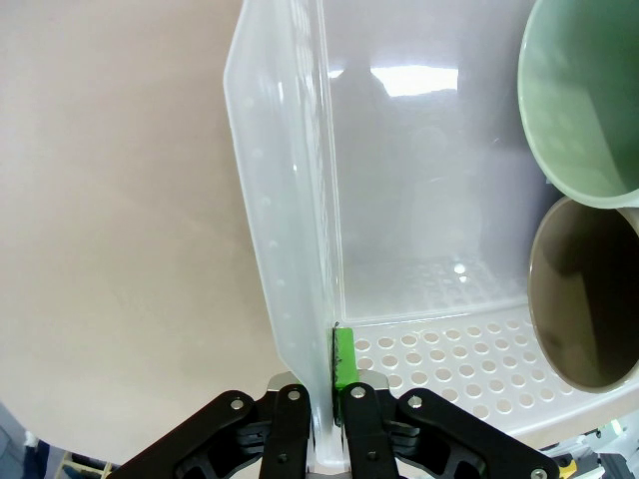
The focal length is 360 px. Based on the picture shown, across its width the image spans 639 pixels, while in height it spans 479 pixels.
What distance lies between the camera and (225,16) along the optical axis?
119 mm

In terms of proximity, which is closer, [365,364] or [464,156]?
[464,156]

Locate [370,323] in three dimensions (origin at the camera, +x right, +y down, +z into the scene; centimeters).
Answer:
(2.9, 4.5, 19.8)

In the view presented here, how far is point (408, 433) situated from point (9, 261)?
25.1 cm

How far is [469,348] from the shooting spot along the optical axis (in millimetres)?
174

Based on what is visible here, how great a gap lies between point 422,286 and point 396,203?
50mm

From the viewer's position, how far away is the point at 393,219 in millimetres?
167

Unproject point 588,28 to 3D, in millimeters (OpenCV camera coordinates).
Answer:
(127, -101, 112)

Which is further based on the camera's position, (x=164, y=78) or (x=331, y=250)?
(x=331, y=250)

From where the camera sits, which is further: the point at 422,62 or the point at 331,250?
the point at 331,250

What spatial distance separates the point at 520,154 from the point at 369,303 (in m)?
0.110

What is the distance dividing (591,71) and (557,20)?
0.032 m

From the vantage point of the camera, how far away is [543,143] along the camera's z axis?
13.3 centimetres

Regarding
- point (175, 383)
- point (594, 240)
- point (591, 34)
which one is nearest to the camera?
point (591, 34)

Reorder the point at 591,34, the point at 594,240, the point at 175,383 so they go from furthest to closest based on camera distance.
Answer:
the point at 175,383
the point at 594,240
the point at 591,34

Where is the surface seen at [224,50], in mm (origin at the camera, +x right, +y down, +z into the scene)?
(-38, -77, 127)

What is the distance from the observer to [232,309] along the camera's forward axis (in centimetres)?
19.0

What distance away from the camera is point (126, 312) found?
19.4cm

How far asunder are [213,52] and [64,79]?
77 millimetres

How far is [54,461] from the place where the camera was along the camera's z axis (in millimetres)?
2086

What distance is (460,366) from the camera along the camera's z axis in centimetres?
16.6

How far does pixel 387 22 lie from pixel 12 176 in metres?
0.208

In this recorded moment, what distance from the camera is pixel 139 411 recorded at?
245 millimetres
